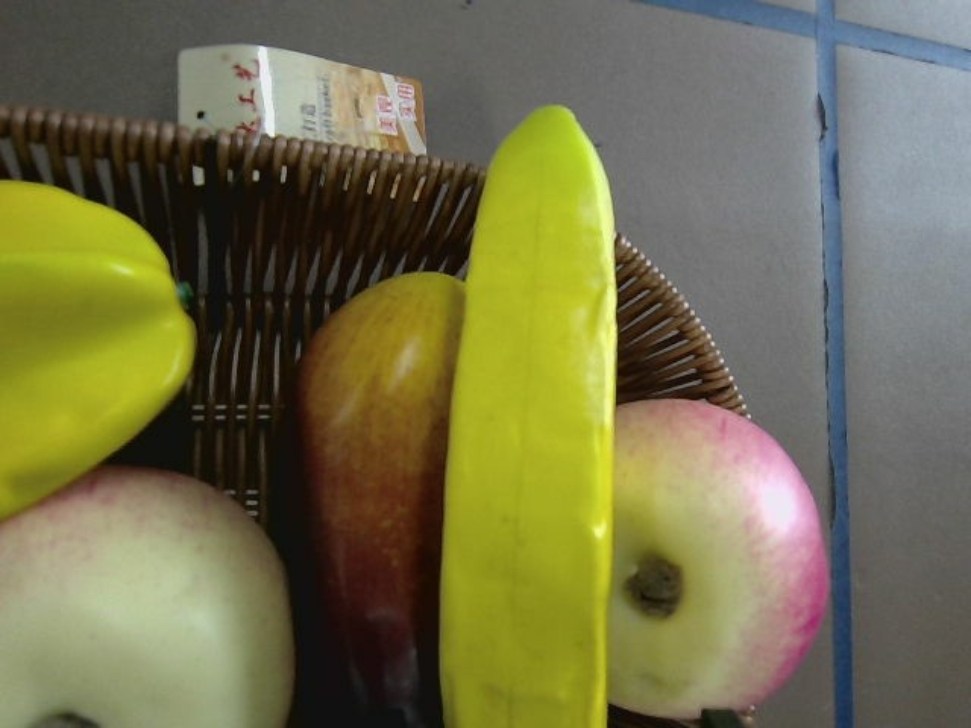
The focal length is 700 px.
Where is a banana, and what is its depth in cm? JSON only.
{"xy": [531, 457], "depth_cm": 13.0}
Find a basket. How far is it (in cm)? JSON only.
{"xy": [305, 199], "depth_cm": 17.7}
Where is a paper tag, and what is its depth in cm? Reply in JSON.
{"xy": [305, 94], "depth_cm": 20.7}
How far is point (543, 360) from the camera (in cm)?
13.5
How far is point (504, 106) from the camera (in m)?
0.238
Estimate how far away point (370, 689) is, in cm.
15.2
